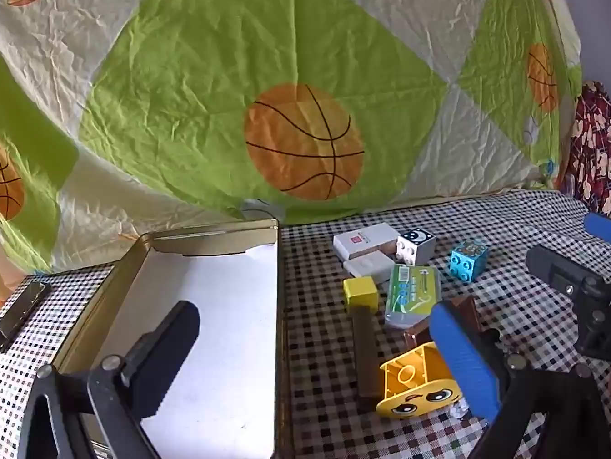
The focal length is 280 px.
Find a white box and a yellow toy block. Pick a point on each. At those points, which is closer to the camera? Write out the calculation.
White box: pixel (378, 237), depth: about 32.9 cm
Yellow toy block: pixel (418, 379), depth: about 14.2 cm
Comparison: 14.2 < 32.9
Answer: yellow toy block
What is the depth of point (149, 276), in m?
0.303
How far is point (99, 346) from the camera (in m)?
0.197
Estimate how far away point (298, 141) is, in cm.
33.5
